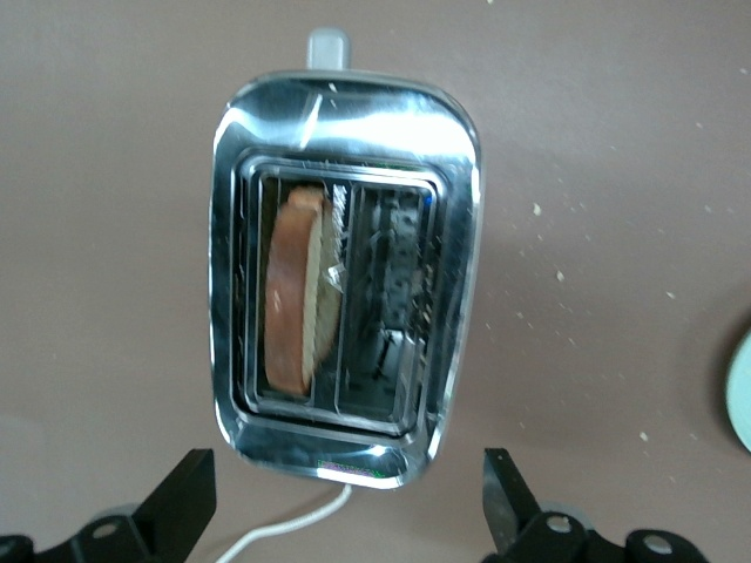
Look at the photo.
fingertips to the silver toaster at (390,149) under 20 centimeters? yes
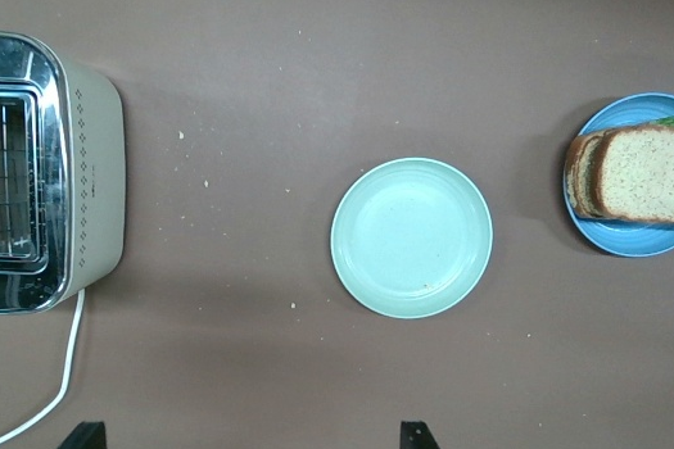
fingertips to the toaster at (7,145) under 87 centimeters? yes
